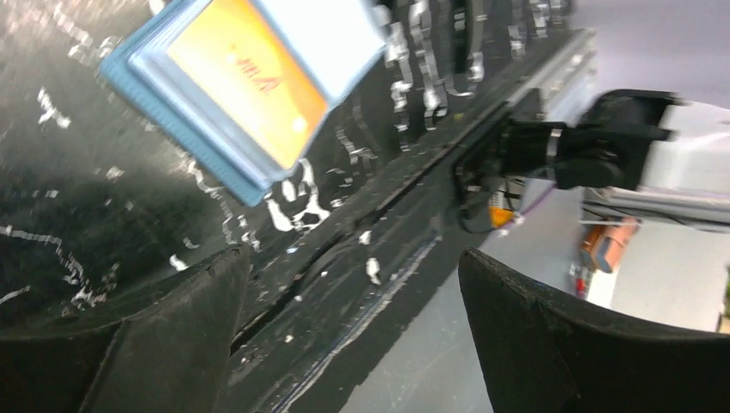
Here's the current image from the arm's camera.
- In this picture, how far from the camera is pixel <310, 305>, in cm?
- Close to 27.8 cm.
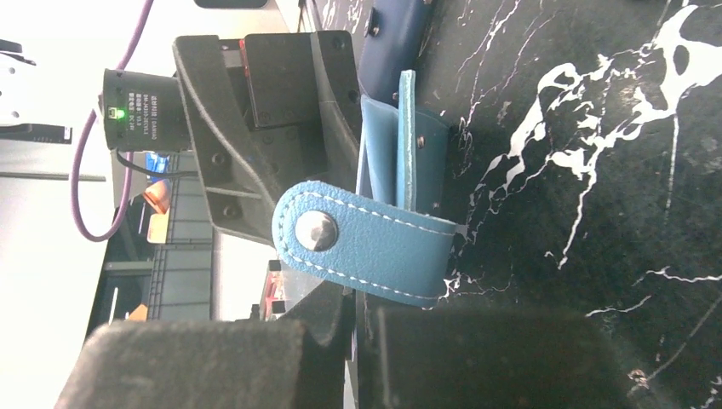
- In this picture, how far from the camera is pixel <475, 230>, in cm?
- Close to 21.8 cm.
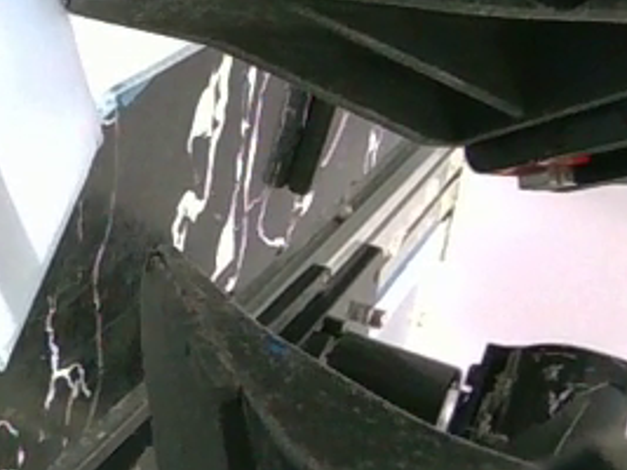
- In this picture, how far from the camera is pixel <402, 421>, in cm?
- Close to 9.0 cm.
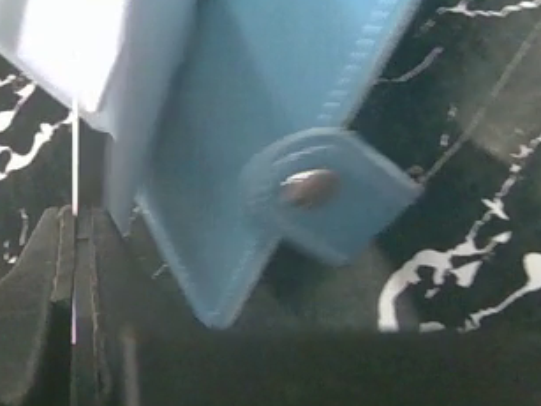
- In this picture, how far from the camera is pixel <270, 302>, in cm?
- Close to 21.5 cm.
